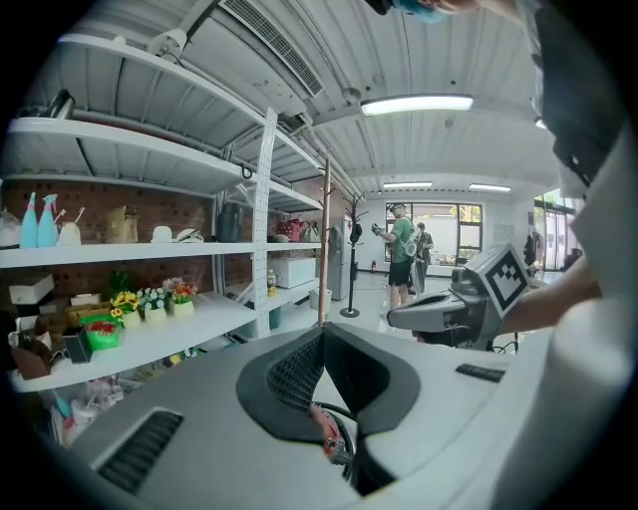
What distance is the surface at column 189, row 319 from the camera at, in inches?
It's 25.5 inches away.
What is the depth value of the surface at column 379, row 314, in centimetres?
Around 212.2 centimetres.
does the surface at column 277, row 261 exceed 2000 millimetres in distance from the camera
no
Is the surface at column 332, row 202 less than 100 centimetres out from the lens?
no
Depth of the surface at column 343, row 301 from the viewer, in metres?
I'd say 2.613 metres.
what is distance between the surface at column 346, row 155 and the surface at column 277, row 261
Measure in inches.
I'd say 108.7 inches.
